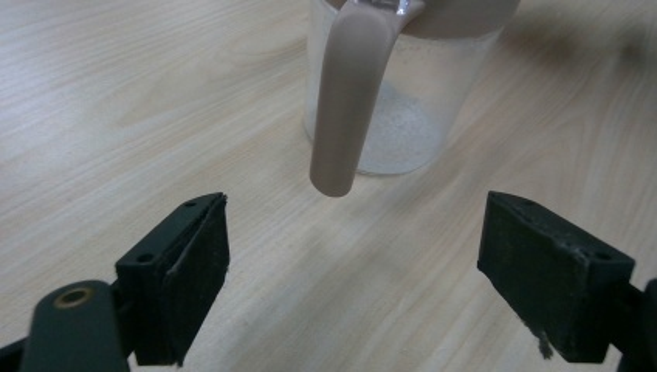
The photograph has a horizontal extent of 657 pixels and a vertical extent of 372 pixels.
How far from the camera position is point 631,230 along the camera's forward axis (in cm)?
16.8

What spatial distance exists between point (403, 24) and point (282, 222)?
0.09 meters

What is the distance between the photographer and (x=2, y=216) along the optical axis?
13.9cm

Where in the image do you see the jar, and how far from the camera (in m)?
[403, 99], 0.135 m

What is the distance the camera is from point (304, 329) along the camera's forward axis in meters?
0.12

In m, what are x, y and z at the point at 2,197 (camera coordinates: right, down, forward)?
(-0.141, 0.005, 0.144)

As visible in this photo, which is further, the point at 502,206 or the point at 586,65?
the point at 586,65

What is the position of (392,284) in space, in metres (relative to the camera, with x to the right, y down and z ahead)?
(0.026, 0.040, 0.138)

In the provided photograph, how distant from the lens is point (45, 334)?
0.05 m

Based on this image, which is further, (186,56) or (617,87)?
(617,87)

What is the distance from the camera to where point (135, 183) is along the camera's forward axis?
155mm

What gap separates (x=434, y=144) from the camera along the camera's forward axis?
16.7 centimetres

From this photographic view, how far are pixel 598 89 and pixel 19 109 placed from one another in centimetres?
36.9

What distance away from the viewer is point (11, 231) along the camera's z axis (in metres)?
0.14

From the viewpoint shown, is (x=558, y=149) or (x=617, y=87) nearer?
(x=558, y=149)

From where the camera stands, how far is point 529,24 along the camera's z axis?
0.30 m

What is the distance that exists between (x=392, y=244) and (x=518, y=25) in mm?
261

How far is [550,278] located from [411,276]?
75 millimetres
